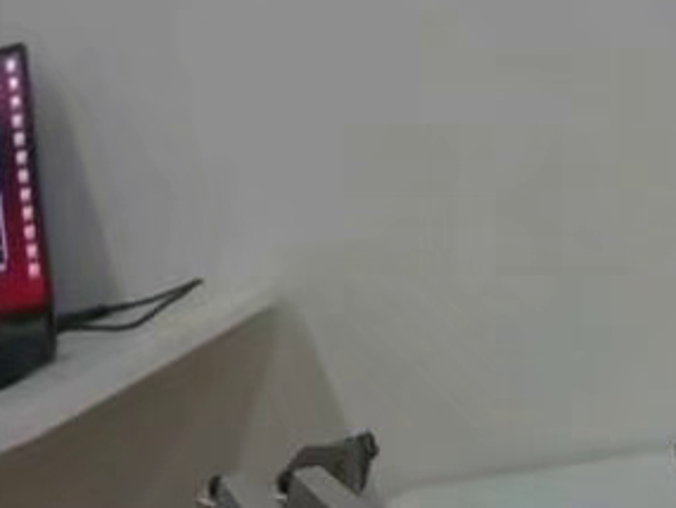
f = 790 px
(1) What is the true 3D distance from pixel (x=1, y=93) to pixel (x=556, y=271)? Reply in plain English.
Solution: The distance is about 526 mm.
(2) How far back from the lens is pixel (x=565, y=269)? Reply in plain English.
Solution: Around 617 mm.
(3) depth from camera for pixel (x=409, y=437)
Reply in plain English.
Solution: I'd say 682 mm.
